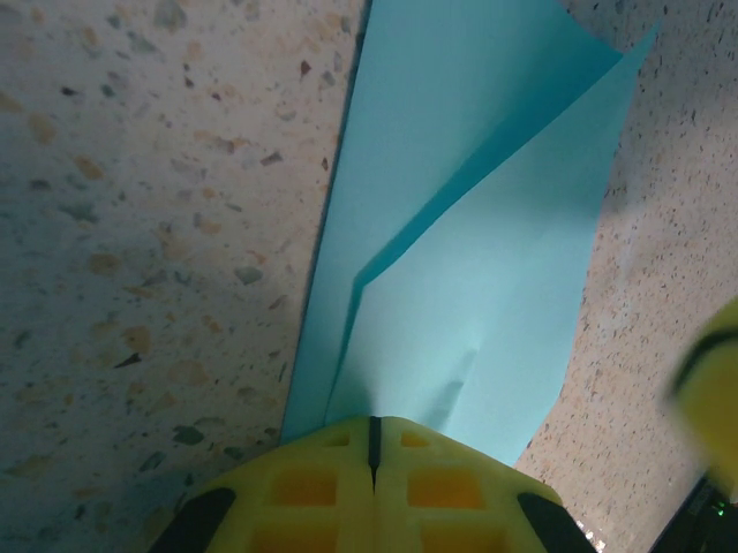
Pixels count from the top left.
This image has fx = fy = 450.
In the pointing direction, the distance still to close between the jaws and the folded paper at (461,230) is 0.023 m.
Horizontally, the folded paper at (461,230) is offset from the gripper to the right.
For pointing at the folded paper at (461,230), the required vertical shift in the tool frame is up.
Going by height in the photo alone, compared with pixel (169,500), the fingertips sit higher.
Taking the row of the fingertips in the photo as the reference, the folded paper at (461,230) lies above it.
